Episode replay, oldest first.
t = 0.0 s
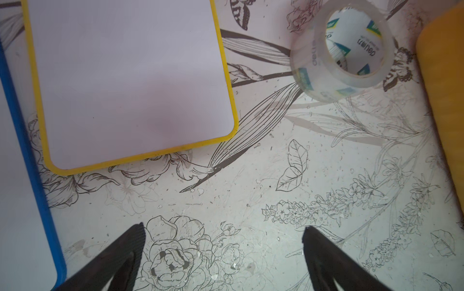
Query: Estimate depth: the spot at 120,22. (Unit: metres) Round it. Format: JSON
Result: {"value_m": 0.19}
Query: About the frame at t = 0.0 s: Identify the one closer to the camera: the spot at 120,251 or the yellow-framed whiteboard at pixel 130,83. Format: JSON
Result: {"value": "spot at 120,251"}
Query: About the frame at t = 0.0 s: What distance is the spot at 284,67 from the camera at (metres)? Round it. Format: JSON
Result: {"value_m": 0.22}
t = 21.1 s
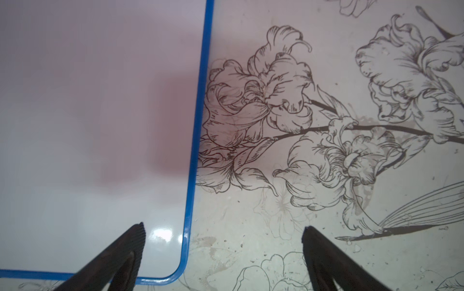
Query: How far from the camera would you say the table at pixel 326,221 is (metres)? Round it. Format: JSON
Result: {"value_m": 0.14}
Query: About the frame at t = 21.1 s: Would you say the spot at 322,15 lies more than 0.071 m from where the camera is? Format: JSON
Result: {"value": true}
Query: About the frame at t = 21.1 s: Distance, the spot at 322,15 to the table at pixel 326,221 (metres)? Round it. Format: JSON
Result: {"value_m": 0.16}
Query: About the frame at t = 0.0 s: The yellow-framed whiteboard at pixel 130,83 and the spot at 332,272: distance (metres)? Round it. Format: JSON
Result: {"value_m": 0.23}
